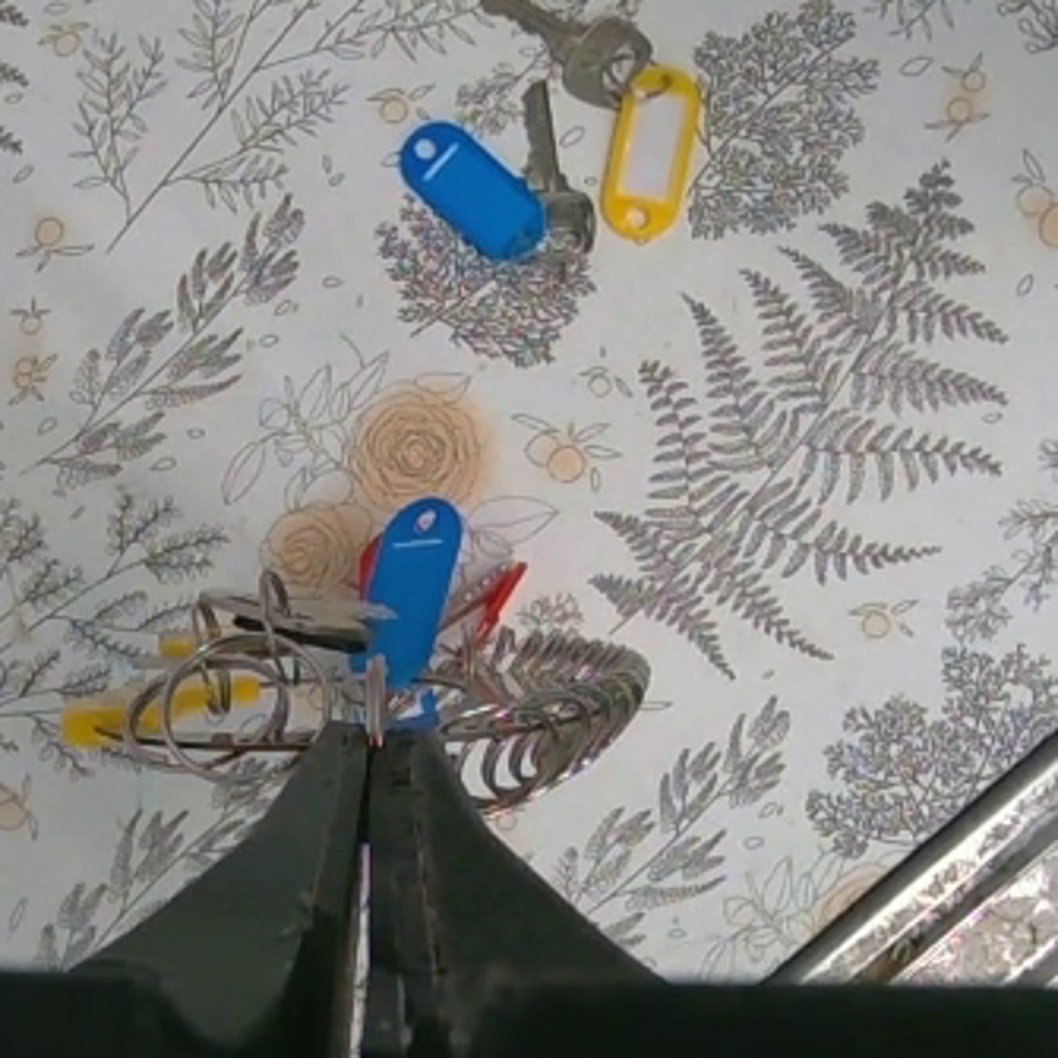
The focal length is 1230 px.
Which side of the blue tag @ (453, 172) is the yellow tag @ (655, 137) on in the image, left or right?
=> right
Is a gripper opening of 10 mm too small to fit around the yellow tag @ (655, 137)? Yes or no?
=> yes
